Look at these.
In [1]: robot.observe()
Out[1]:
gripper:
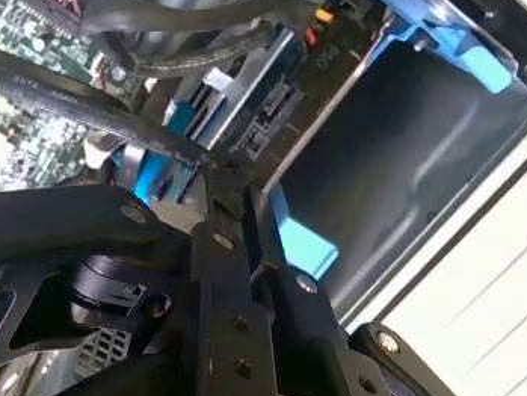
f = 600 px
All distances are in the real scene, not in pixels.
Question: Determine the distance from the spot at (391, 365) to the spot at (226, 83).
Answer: ~5.6 in

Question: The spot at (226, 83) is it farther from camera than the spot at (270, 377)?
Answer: yep

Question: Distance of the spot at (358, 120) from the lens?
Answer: ~11.1 in

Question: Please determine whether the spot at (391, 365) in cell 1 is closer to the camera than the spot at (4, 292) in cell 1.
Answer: nope

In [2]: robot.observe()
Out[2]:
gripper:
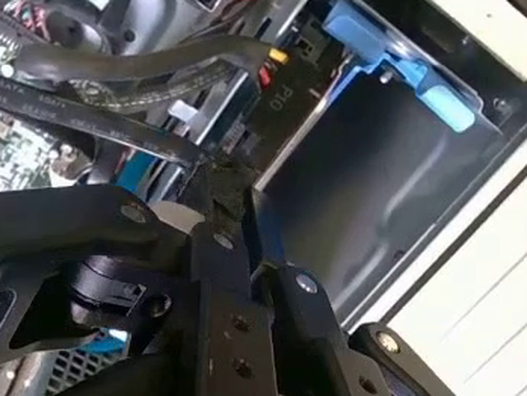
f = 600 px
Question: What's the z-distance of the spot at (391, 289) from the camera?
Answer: ~7.0 in

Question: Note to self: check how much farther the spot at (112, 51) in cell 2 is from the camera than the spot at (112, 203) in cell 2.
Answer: ~6.9 in

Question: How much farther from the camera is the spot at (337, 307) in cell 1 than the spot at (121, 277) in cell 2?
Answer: 4.2 in

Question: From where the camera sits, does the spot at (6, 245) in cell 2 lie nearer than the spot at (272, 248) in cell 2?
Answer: yep

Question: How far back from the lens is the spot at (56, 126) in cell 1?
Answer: ~12.0 in

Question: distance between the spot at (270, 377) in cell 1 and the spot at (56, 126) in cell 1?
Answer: ~10.1 in

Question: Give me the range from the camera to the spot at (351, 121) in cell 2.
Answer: ~10.9 in

